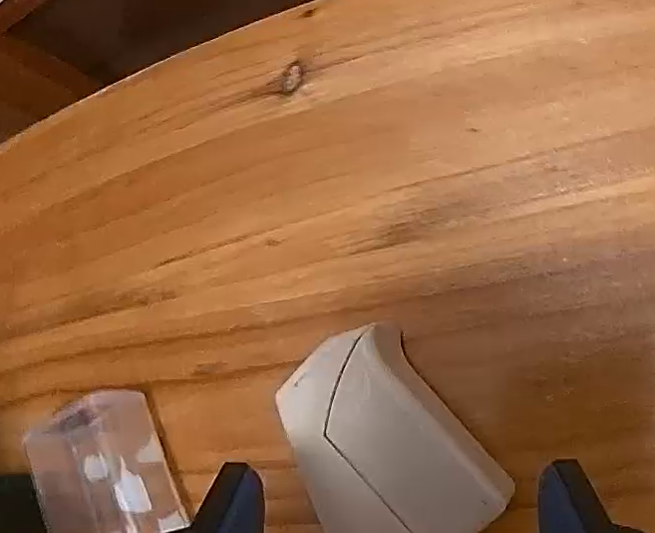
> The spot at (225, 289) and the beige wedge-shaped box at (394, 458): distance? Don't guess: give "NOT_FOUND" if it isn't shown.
About 3.1 inches.
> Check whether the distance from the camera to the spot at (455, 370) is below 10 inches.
yep
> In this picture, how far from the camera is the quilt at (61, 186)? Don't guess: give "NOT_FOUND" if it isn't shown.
NOT_FOUND
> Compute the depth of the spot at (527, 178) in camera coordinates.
Somewhere near 6.2 inches.
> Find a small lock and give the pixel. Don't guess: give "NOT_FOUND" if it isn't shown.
NOT_FOUND
